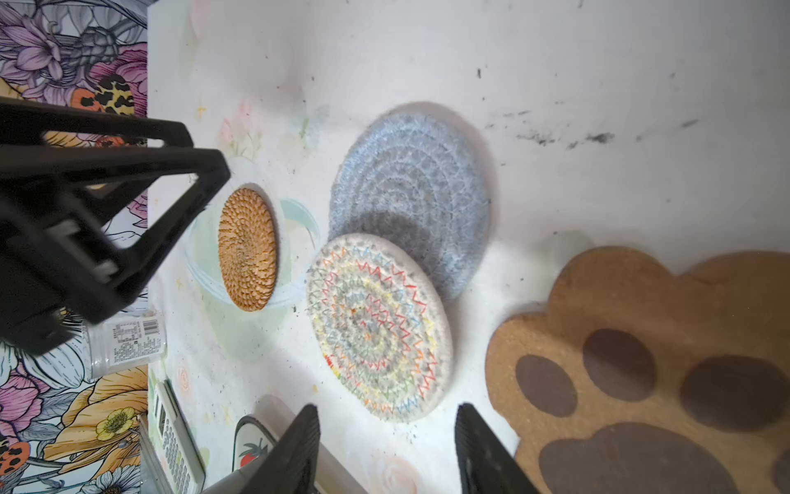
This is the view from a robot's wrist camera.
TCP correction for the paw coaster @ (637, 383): Right 8.8 cm / up 0.9 cm
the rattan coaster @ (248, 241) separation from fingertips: 21.2 cm
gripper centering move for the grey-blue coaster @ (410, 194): Right 1.4 cm / up 5.0 cm
